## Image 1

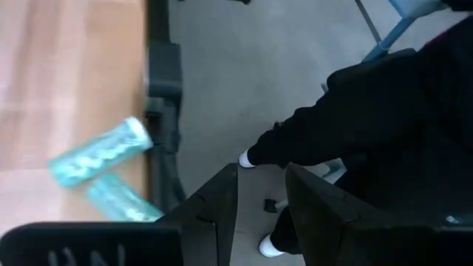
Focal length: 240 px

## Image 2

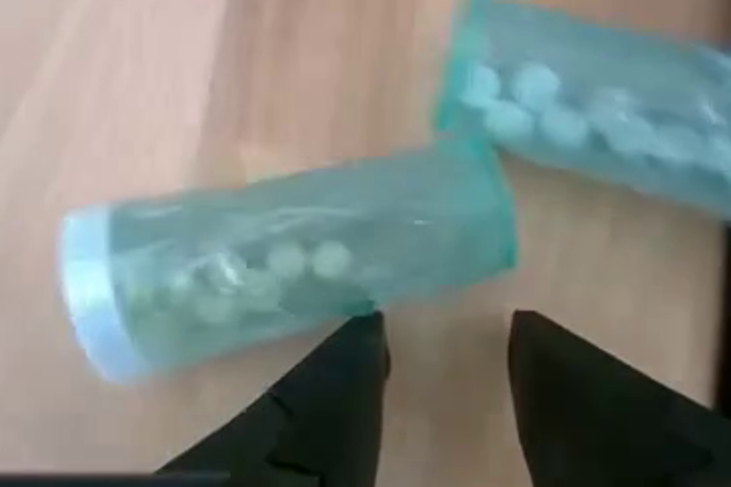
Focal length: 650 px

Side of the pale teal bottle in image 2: right.
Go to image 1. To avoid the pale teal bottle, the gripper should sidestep right.
